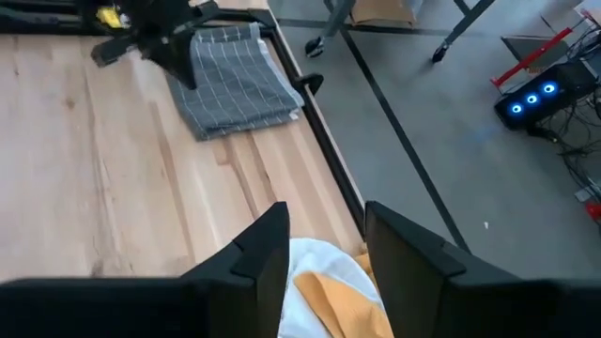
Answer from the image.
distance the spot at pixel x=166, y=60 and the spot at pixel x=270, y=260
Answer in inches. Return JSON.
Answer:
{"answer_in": 17.0}
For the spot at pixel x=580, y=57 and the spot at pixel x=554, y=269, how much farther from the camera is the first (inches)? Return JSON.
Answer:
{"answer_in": 16.6}
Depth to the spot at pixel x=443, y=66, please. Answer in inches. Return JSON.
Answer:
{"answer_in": 97.5}
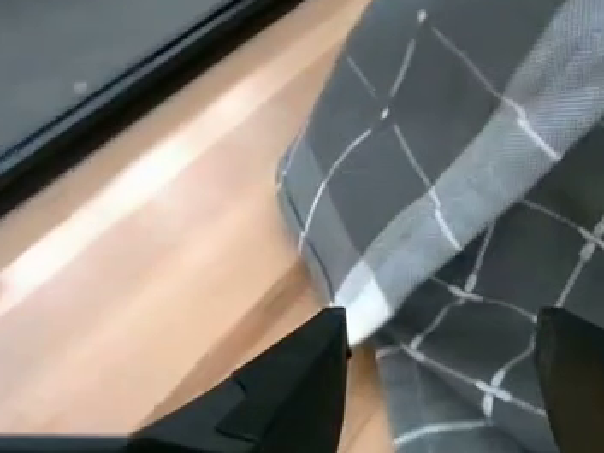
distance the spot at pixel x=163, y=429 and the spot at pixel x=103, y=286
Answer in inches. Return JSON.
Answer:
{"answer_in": 7.5}
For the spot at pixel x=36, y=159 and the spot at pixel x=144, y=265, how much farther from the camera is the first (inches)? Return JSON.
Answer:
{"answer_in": 2.0}
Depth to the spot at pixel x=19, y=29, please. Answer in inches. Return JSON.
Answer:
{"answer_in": 86.7}
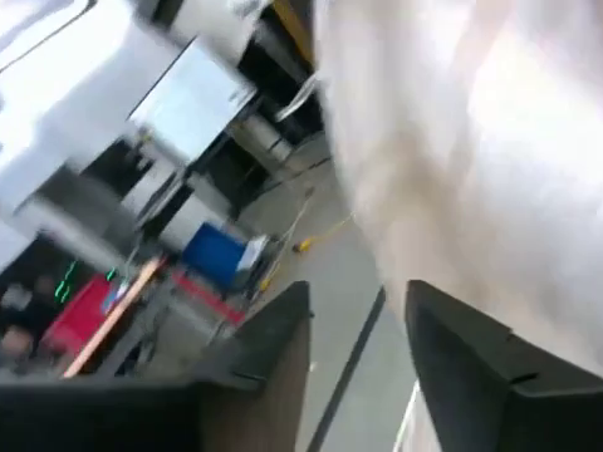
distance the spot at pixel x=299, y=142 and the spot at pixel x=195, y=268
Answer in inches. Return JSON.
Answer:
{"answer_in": 81.8}
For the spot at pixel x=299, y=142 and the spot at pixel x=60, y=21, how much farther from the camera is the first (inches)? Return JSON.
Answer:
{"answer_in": 57.2}
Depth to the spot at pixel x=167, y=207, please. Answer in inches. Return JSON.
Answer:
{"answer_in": 124.2}
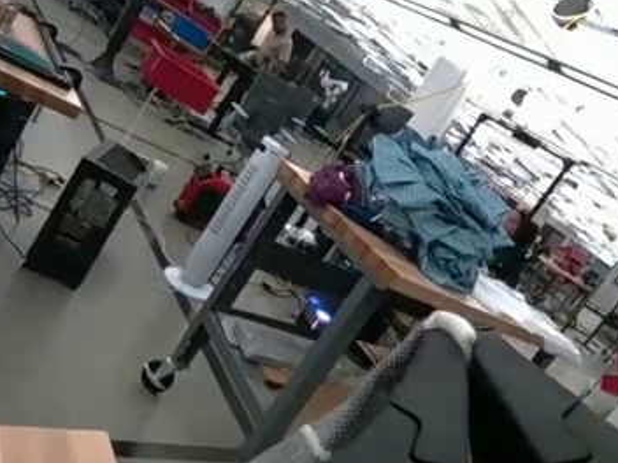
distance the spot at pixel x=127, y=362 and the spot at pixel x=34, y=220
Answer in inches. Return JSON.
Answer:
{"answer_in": 42.9}
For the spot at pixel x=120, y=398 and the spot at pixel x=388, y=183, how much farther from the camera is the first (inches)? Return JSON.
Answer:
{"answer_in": 15.6}
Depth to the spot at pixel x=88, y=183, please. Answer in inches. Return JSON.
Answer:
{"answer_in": 104.0}
